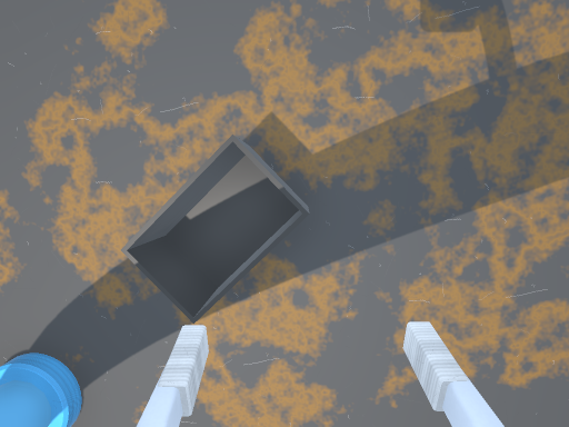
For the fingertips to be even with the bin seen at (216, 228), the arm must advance 6.4 in.
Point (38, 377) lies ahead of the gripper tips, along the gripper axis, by 4.9 in.
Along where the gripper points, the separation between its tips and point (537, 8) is 7.6 in.
